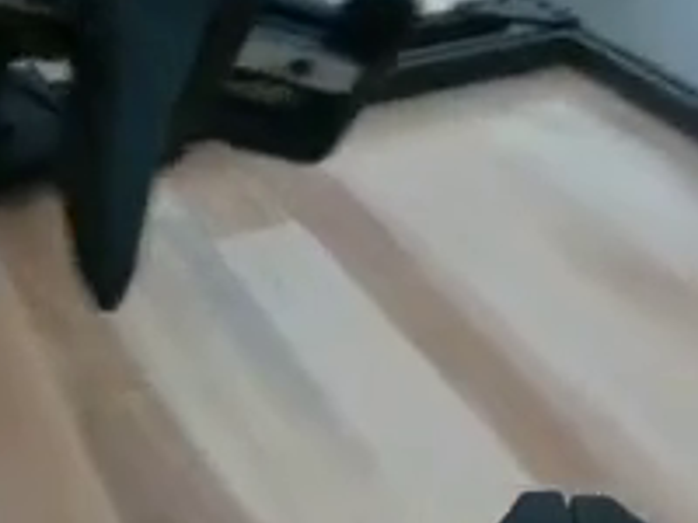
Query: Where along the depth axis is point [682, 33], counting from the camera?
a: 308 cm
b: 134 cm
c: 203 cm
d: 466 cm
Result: a
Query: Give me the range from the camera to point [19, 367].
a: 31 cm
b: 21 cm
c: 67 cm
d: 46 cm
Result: d
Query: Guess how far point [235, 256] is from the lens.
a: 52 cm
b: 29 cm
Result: a
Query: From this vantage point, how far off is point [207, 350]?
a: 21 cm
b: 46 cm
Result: b
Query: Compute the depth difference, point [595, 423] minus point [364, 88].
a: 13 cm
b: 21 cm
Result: a
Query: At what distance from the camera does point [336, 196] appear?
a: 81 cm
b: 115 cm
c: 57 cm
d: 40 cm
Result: c
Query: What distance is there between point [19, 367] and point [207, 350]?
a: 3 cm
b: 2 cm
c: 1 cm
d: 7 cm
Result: d
